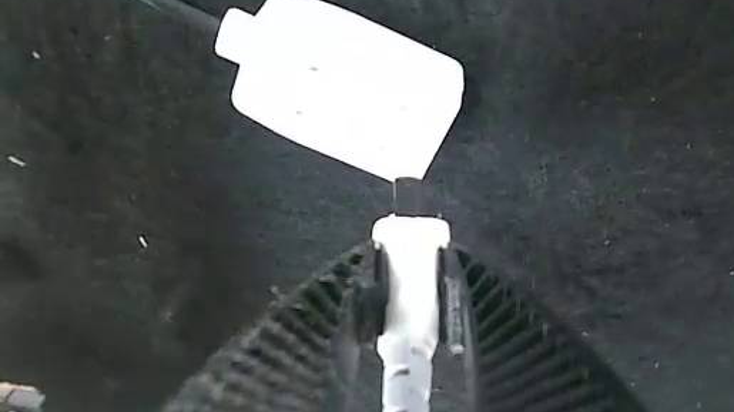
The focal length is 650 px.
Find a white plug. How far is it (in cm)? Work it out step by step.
Position in the image: (359, 93)
Endpoints: (219, 29), (446, 133)
Apparent size = sqrt((446 - 219)^2 + (133 - 29)^2) = 250 px
Real size: about 5.6 cm
Distance from the camera = focal length * real size / apparent size = 650 * 5.6 / 250 = 14.6 cm
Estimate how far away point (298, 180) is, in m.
0.180
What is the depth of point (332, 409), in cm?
9.2
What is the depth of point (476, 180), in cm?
17.8
